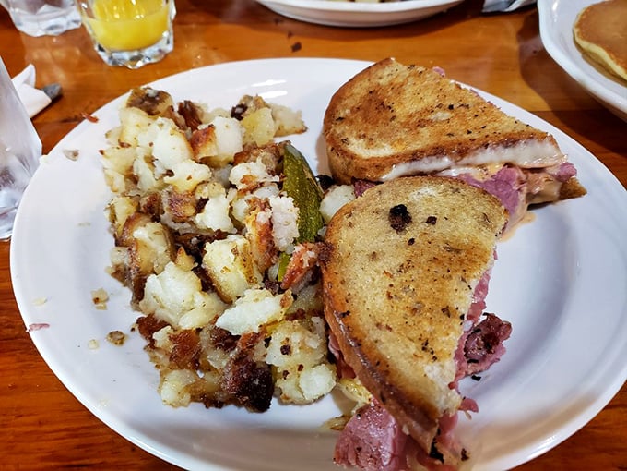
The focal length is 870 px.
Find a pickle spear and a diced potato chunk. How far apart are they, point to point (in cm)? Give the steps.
Pickle spear: pixel (301, 199), depth ≈ 43.2 cm
Diced potato chunk: pixel (230, 267), depth ≈ 39.3 cm
Difference across the image ≈ 4.5 cm
Depth difference = 43.2 − 39.3 = 3.9 cm
Straight-line distance = √(difference across the image² + depth difference²) = √(4.5² + 3.9²) = 6.0 cm
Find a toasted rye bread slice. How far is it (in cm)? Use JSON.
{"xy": [408, 289], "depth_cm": 38.0}
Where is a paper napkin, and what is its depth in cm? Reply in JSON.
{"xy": [29, 91], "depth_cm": 53.9}
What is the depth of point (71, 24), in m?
0.637
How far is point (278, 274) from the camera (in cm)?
40.1
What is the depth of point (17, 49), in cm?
61.8
